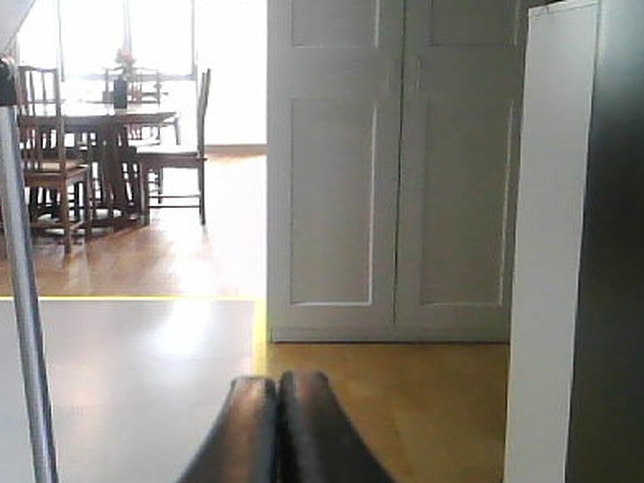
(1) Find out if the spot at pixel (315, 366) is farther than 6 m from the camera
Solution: No.
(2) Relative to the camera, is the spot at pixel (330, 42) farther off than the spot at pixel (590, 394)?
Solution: Yes.
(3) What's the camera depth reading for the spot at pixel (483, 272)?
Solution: 3.04 m.
